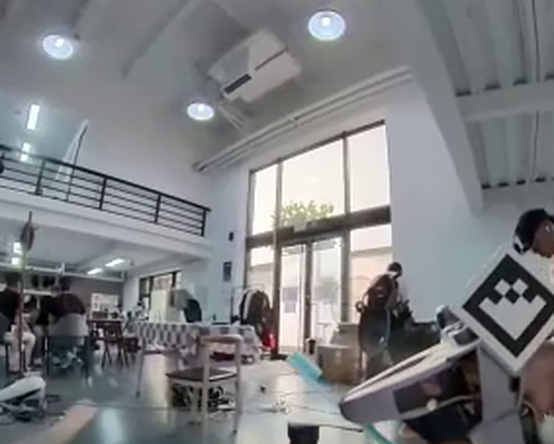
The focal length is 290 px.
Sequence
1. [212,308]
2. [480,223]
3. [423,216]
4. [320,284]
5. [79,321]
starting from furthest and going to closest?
[212,308], [320,284], [423,216], [480,223], [79,321]

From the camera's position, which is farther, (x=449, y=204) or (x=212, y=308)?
(x=212, y=308)

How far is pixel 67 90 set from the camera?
5.248m

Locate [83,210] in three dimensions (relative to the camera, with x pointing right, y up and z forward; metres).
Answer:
(-3.593, 0.375, 5.134)

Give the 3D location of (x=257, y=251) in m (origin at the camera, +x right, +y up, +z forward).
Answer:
(-0.415, -0.606, 6.244)

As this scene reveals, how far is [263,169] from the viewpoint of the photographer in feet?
22.320

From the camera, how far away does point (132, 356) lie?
4098 millimetres

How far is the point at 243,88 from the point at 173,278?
457.1cm

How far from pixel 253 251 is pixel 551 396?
6220 mm

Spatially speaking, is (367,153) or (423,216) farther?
(367,153)

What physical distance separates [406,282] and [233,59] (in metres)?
4.669

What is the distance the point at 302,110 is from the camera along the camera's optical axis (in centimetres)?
548.9

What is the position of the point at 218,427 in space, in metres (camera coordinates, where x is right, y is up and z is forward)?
(-0.443, -1.434, 1.740)

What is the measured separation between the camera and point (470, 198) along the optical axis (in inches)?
130.32

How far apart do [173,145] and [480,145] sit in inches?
239.49

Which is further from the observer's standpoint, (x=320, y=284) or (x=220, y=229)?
(x=220, y=229)

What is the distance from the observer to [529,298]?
15.1cm

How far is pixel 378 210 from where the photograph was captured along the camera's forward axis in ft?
15.647

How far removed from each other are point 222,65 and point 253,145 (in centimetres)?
173.3

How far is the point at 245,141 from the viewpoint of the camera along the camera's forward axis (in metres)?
6.276

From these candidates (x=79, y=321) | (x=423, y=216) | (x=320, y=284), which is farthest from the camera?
(x=320, y=284)

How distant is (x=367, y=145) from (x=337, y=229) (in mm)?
1616

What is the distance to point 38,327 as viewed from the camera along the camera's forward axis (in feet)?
10.764
